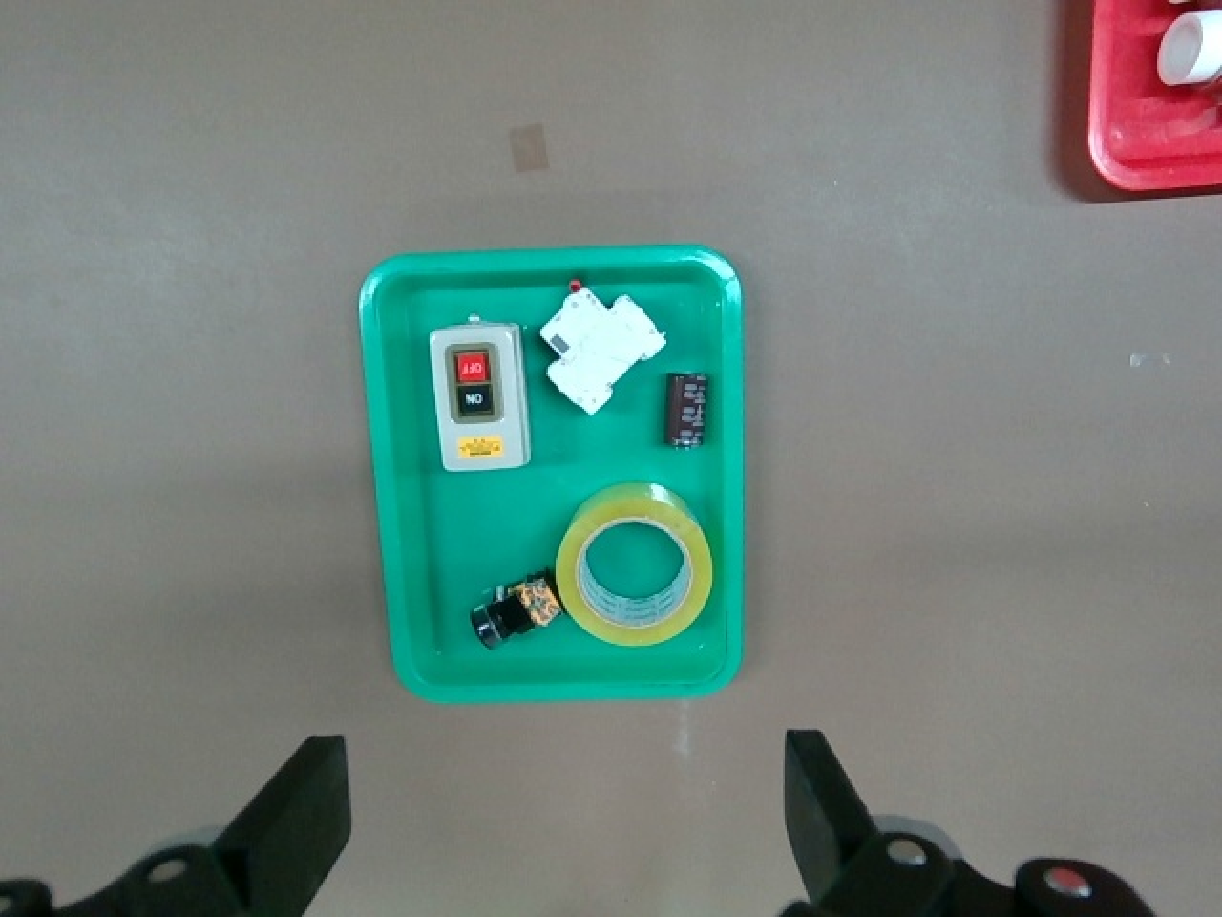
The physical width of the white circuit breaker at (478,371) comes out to 6.0 centimetres.
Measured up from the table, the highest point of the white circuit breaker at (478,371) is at 5.1 centimetres.
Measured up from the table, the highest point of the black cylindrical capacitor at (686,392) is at 2.6 centimetres.
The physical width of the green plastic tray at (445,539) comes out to 26.4 centimetres.
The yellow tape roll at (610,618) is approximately 11.0 centimetres in width.
